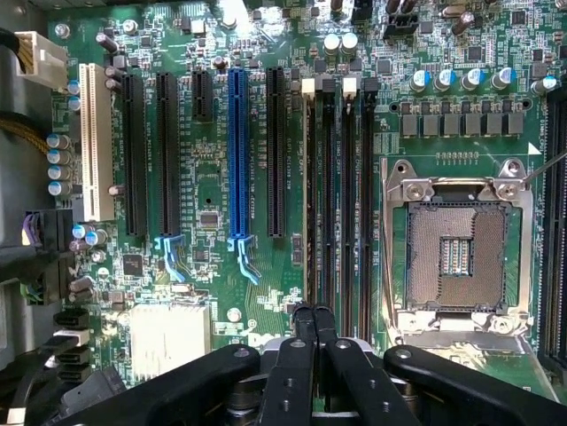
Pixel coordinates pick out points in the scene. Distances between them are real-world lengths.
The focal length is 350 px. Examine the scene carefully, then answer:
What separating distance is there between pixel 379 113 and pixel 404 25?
0.04 meters

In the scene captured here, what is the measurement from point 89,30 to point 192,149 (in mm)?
92

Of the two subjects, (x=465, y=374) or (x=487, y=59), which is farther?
(x=487, y=59)

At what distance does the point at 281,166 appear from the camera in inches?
7.43

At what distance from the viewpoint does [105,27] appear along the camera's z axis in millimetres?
199

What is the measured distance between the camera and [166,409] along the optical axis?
0.257 feet

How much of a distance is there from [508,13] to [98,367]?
0.30 m

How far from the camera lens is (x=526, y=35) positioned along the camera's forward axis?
17.6 cm

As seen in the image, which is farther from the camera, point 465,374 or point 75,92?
point 75,92

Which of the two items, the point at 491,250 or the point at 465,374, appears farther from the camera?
the point at 491,250

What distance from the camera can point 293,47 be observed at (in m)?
0.19

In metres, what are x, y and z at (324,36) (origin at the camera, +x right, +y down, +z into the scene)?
(0.022, -0.097, 0.187)

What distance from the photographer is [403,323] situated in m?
0.19

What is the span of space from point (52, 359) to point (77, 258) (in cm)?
6.2

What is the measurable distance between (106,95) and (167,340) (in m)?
0.14

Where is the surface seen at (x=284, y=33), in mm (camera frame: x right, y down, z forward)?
(1, -100, 189)

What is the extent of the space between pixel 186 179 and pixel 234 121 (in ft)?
0.14

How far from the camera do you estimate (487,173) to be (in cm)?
18.2

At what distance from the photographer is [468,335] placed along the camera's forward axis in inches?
7.13

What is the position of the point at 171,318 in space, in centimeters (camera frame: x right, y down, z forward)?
(-6.3, 5.7, 19.6)

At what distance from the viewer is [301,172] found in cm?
19.1
